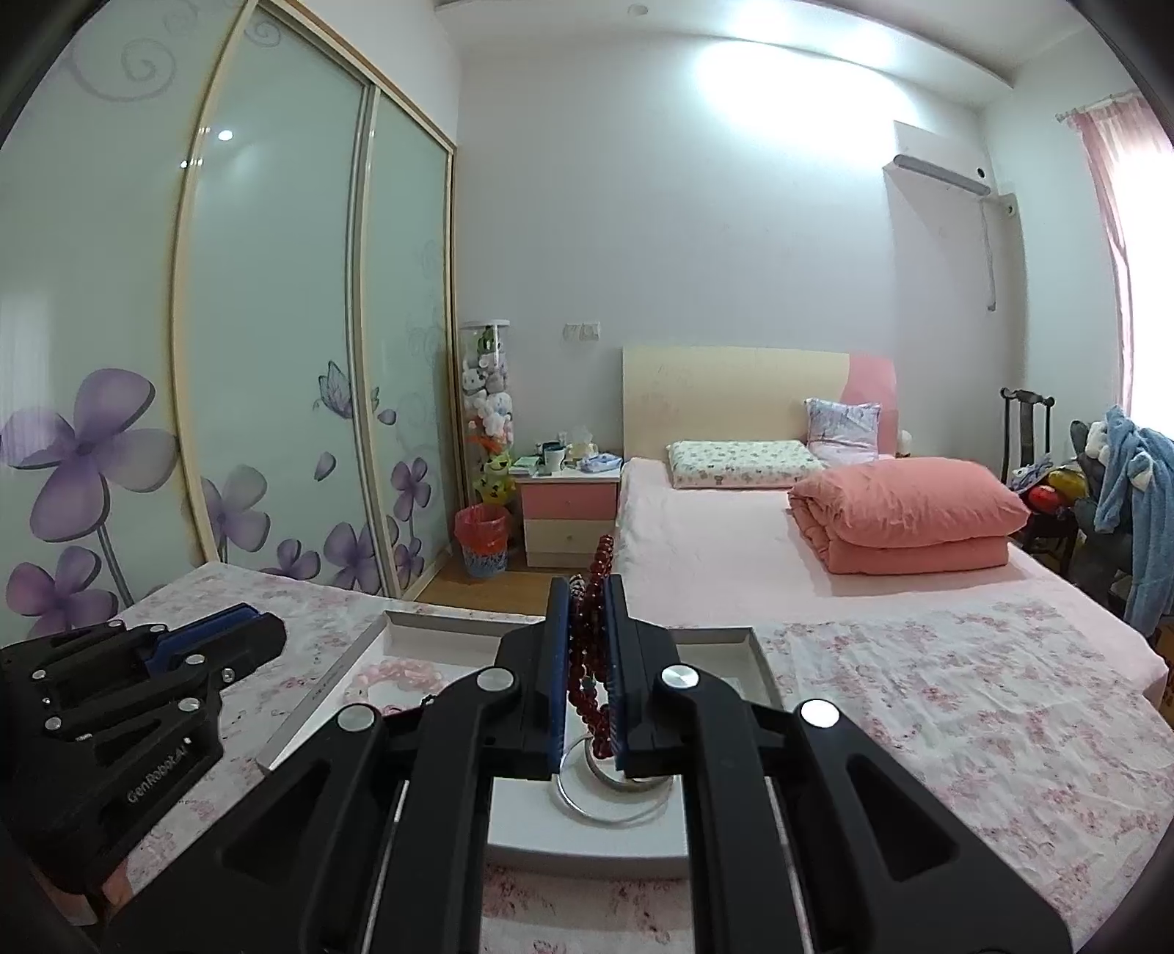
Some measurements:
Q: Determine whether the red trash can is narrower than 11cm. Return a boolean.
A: false
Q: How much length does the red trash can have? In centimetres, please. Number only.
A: 35.3
